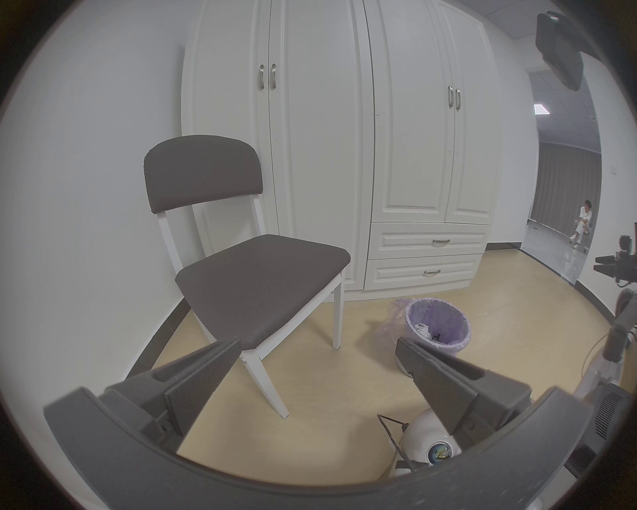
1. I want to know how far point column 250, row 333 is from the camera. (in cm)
23.3 centimetres
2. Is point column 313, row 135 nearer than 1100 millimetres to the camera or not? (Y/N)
Y
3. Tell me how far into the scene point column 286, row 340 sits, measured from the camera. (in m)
0.707 metres
